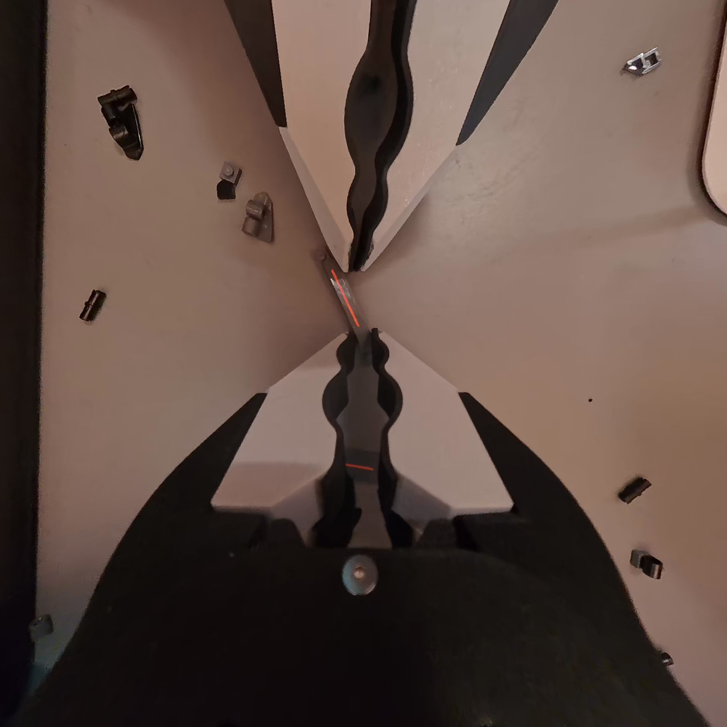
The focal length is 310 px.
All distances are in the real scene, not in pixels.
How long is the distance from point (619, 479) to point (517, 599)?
6.56 inches

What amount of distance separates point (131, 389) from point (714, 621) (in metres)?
0.34

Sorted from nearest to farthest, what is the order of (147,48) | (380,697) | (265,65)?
(380,697), (265,65), (147,48)

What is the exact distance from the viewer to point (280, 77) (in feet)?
0.28

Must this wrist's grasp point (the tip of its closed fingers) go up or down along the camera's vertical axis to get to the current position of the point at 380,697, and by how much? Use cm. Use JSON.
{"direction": "down", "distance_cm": 5.6}

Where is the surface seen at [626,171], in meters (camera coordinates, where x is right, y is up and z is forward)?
(0.133, 0.097, 0.154)

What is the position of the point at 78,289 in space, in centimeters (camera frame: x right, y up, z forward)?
(-14.5, 3.8, 15.5)

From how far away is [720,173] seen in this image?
151 mm

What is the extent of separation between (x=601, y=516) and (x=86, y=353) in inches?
11.30

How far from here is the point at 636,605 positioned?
6.67 inches

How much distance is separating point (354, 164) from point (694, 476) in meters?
0.23

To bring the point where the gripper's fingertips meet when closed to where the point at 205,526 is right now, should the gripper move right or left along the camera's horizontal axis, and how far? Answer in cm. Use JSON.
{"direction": "left", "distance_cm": 3.1}

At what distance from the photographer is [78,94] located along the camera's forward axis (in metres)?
0.15

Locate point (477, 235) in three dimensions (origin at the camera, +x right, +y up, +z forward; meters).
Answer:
(0.058, 0.065, 0.156)

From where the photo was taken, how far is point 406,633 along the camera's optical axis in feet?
0.14

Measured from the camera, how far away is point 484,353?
0.526 ft

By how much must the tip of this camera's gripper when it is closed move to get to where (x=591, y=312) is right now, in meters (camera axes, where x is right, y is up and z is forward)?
(0.118, 0.011, 0.006)

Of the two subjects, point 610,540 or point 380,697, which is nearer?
point 380,697

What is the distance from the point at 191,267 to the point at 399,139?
0.12 metres

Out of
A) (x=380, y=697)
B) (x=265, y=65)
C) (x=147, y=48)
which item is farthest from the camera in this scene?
(x=147, y=48)

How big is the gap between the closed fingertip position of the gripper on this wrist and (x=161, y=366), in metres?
0.11

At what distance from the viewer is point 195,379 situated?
0.16 metres

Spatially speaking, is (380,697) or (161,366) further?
(161,366)

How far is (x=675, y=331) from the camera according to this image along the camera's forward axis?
6.28 inches

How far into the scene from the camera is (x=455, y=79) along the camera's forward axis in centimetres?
9.1

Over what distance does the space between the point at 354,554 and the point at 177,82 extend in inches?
8.45
